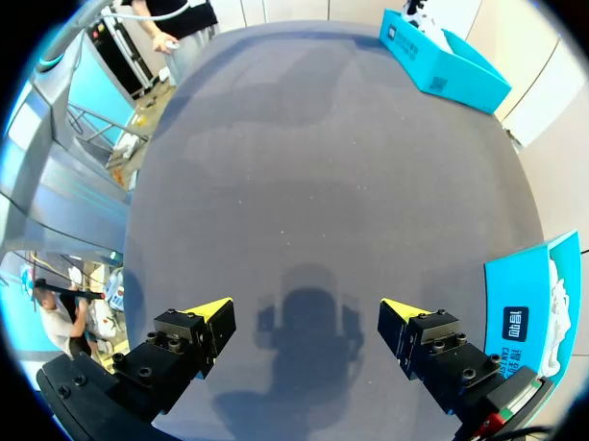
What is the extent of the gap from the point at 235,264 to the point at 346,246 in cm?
14.9

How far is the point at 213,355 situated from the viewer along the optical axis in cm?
7.7

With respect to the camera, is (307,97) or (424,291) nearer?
(424,291)

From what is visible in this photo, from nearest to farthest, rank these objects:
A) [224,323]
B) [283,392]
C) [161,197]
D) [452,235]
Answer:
[224,323] → [283,392] → [452,235] → [161,197]

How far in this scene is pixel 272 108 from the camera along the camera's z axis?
0.343 metres

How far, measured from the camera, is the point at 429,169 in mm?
281

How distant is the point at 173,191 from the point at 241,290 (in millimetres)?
208

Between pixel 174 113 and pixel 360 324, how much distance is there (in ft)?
1.849

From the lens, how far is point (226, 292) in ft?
0.817

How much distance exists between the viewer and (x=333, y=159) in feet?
0.971

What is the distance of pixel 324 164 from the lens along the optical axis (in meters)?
0.295

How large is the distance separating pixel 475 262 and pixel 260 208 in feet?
1.162

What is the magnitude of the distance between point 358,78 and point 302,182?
1.024 ft

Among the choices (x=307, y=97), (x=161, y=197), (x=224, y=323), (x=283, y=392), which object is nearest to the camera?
(x=224, y=323)

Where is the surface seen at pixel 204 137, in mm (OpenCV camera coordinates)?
(-173, -157, 335)

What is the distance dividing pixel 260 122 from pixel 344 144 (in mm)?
154

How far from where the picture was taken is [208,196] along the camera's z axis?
29.5cm

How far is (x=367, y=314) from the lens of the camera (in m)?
0.226

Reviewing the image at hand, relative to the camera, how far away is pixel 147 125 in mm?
1524

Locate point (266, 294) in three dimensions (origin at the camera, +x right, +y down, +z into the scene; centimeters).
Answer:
(-3.6, 9.4, 24.5)

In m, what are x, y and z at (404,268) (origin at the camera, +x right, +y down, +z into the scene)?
(0.149, 0.064, 0.239)

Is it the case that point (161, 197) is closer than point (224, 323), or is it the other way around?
point (224, 323)

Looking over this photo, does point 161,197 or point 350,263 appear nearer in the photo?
point 350,263
